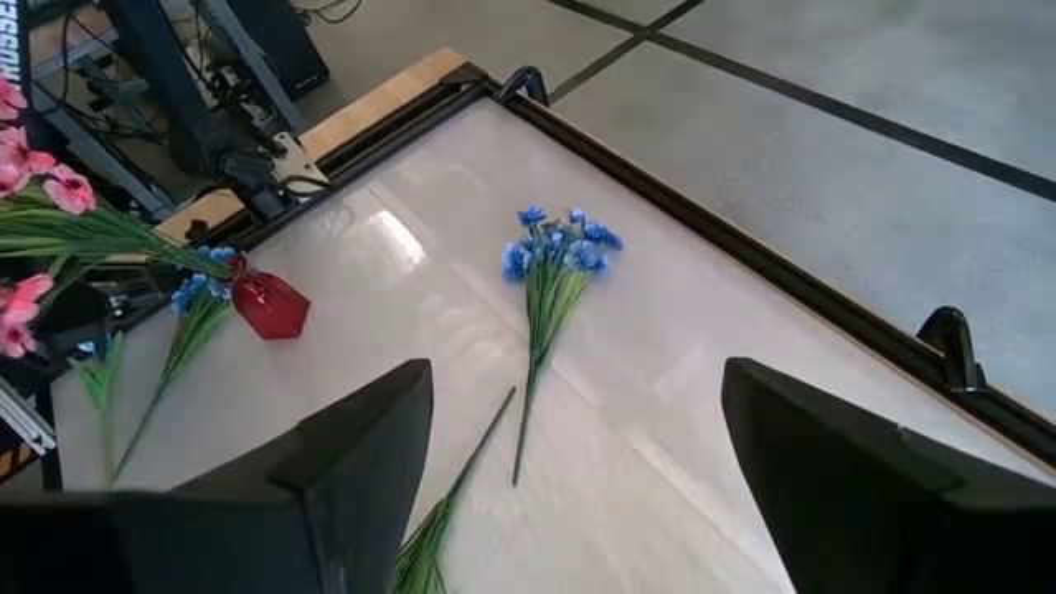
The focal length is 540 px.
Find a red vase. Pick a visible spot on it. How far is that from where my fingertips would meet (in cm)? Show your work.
Where the fingertips would meet: pixel (579, 385), depth ≈ 10.9 cm
Red vase: pixel (269, 302), depth ≈ 60.8 cm
Forward = object depth − fingertip depth = 60.8 − 10.9 = 49.9 cm
Right of the fingertips ≈ -30.4 cm
Down from the fingertips ≈ -0.9 cm
Distance = √(forward² + right² + down²) = √(49.9² + (-30.4)² + (-0.9)²) = 58.4 cm
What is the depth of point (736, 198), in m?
1.68
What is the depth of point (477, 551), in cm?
46.0
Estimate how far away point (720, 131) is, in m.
1.85
